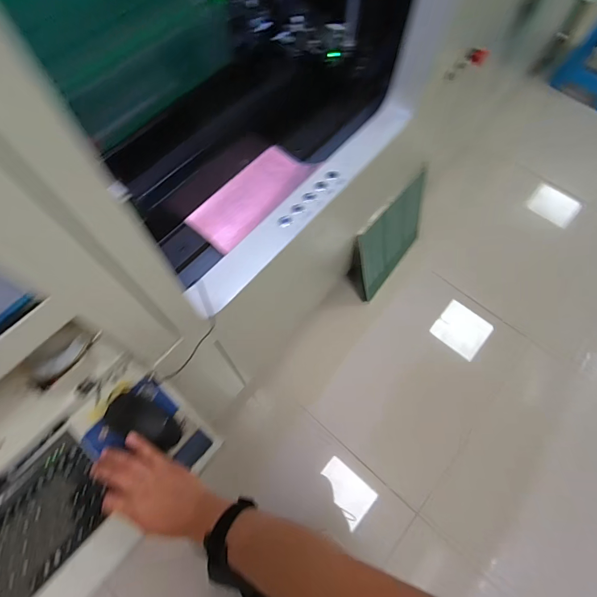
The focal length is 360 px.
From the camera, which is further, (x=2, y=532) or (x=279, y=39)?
(x=279, y=39)

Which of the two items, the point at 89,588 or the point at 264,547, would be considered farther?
the point at 89,588

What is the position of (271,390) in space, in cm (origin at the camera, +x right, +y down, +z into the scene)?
(-13.6, 45.8, 176.8)

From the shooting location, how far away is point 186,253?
2.648ft

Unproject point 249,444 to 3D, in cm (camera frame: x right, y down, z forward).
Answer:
(-22.7, 68.1, 165.8)

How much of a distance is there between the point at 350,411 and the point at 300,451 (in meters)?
0.31

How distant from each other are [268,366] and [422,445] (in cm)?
78.2

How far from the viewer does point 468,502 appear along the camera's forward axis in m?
1.24

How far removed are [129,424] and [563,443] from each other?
57.41 inches

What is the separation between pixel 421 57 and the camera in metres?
0.75

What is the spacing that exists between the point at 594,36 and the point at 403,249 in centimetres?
137.2

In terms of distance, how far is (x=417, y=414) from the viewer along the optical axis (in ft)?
4.80

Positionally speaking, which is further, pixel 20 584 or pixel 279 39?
pixel 279 39

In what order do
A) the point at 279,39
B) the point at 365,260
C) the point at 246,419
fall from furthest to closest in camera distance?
the point at 246,419, the point at 365,260, the point at 279,39

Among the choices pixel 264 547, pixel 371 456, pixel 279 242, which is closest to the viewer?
pixel 264 547

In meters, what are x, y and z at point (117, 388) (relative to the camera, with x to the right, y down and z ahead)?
(-0.278, 0.139, 0.543)

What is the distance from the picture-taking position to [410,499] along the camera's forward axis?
4.425ft

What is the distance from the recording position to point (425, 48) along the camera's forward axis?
739 millimetres

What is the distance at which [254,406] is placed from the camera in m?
1.73

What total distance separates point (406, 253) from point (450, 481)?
90.0 cm

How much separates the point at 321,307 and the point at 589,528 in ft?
4.09

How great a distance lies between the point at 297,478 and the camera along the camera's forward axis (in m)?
1.65

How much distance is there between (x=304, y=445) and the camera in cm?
168.1
